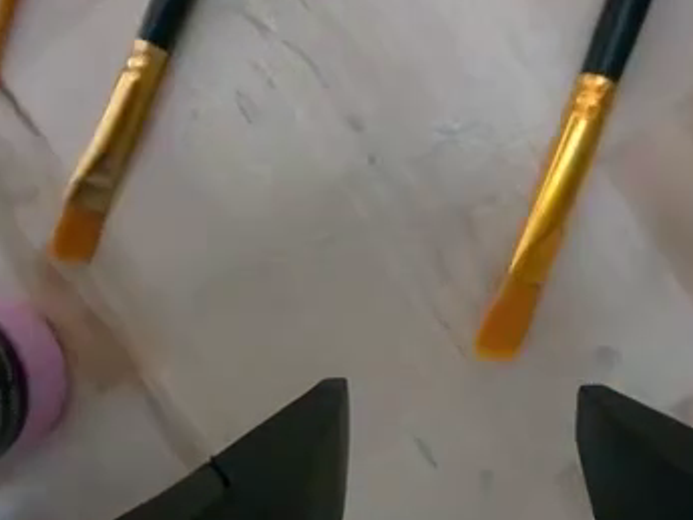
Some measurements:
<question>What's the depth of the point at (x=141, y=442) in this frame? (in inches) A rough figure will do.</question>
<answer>6</answer>
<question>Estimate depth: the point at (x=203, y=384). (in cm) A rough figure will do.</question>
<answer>14</answer>
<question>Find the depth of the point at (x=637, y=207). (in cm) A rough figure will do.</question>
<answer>12</answer>
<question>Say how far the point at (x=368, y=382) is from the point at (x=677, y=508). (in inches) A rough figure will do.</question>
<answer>3</answer>
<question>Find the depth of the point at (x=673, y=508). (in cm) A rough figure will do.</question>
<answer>7</answer>
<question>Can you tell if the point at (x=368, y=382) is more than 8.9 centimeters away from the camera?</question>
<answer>yes</answer>
